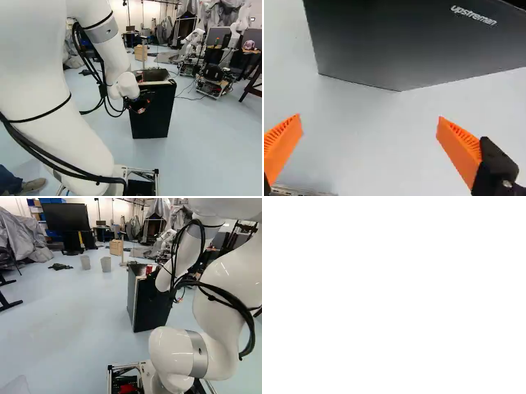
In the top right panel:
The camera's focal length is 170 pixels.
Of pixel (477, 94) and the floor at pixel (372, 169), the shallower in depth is the floor at pixel (372, 169).
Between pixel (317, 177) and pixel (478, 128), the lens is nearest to pixel (317, 177).
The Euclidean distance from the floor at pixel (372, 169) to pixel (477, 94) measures 82.3 cm.
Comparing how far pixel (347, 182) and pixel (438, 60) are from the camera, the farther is pixel (347, 182).
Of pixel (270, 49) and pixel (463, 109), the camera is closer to pixel (270, 49).
